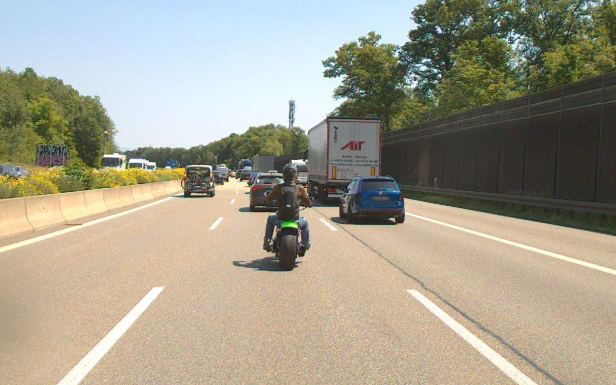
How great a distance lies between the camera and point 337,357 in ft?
23.2

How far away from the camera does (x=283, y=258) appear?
1296 centimetres

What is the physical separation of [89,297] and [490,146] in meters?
35.4

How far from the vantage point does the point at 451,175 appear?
51.4 m

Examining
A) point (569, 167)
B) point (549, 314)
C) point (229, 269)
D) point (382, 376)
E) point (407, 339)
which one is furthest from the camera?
point (569, 167)

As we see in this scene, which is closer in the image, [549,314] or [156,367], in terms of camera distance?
[156,367]

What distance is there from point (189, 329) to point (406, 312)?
8.24 feet

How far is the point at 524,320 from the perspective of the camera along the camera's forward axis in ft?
29.6

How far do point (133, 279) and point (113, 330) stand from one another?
3872 millimetres

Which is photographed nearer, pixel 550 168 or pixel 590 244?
pixel 590 244

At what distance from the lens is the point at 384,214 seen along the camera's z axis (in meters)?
26.0

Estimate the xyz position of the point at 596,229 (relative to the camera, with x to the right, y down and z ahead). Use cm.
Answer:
(822, 99, 2397)

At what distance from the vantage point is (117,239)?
1910 cm

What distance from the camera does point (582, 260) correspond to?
15497 mm

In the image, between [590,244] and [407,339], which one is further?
[590,244]

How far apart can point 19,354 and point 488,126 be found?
38.9m

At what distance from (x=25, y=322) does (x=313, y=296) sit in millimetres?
3649

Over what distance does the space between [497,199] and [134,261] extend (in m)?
26.3

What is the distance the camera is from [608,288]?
11.6 meters

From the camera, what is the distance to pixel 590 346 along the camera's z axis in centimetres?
770

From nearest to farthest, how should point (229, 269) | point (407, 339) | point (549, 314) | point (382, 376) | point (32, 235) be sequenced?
1. point (382, 376)
2. point (407, 339)
3. point (549, 314)
4. point (229, 269)
5. point (32, 235)

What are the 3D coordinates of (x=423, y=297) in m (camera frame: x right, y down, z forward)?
(1.48, 1.28, 10.73)

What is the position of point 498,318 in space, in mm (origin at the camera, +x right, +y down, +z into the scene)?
(2085, 1313, 9204)
